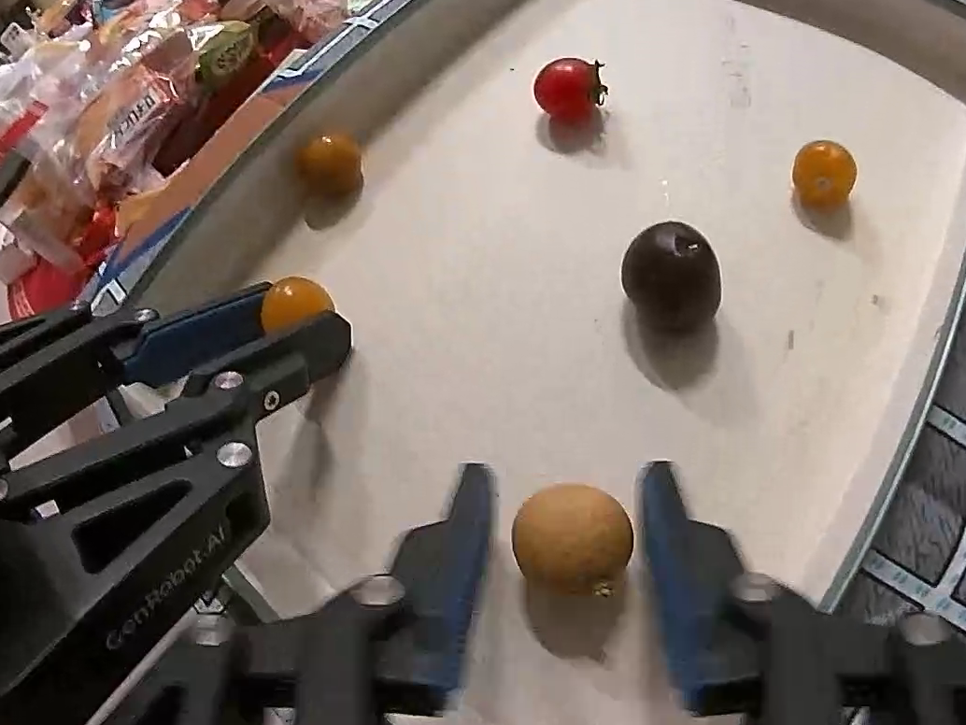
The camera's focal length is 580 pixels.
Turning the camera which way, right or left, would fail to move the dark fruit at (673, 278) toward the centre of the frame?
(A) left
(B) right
A
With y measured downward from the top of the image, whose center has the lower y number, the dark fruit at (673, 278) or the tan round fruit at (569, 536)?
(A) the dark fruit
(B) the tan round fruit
A
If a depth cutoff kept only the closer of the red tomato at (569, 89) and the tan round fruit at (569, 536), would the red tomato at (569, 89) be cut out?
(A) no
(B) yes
B
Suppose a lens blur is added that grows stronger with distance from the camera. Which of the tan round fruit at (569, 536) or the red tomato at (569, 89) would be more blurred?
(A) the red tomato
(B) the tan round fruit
A
